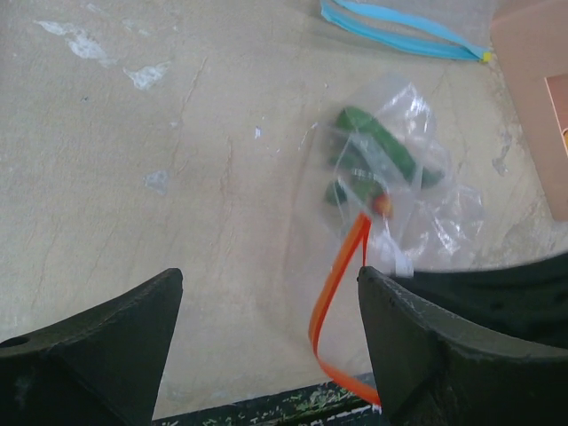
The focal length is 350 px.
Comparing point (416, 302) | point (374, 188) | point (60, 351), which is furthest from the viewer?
point (374, 188)

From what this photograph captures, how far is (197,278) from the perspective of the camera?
26.2cm

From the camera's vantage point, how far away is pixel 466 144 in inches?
15.88

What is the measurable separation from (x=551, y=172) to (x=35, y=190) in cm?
58.5

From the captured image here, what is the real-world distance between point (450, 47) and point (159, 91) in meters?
0.312

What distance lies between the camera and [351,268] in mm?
337

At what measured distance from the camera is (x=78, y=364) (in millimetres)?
74

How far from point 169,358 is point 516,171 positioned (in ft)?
1.572

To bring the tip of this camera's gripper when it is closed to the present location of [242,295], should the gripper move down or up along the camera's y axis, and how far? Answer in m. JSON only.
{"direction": "down", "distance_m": 0.040}

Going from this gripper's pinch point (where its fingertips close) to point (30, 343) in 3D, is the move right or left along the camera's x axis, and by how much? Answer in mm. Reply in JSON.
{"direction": "left", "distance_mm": 45}

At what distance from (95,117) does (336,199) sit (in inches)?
7.92

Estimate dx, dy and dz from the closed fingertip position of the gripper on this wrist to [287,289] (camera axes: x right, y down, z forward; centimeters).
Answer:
(0.7, 4.0, 15.5)

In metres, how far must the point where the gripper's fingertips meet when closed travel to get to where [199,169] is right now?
0.134

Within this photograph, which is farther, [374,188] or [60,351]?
[374,188]

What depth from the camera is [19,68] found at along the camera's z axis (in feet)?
0.642

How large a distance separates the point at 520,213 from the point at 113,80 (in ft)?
1.698

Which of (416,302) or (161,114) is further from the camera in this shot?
(161,114)

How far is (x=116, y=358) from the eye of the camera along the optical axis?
0.296 feet

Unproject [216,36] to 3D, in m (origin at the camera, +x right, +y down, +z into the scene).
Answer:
(-0.052, -0.130, 0.248)

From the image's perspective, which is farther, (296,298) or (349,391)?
(349,391)

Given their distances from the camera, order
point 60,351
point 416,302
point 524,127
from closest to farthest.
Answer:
point 60,351 < point 416,302 < point 524,127

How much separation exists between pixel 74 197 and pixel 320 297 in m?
0.200

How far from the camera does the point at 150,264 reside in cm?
24.4

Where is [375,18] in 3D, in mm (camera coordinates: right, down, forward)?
(81, -183, 317)

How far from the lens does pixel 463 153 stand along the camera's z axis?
0.403 metres

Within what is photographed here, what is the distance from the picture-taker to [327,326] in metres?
0.332

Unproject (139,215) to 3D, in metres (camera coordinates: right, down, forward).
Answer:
(-0.102, -0.001, 0.237)
